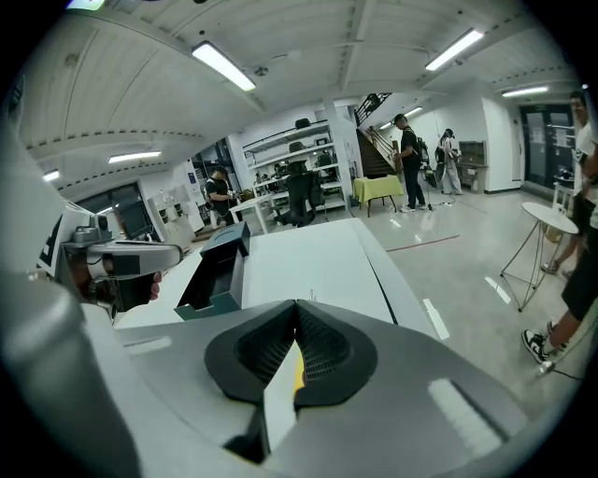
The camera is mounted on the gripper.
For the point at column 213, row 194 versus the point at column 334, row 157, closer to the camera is the point at column 213, row 194.
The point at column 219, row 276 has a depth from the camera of 37cm.
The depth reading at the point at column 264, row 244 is 50cm.
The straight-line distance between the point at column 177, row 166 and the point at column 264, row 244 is 597cm.
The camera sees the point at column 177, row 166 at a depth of 388cm.
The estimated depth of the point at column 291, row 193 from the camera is 177cm.
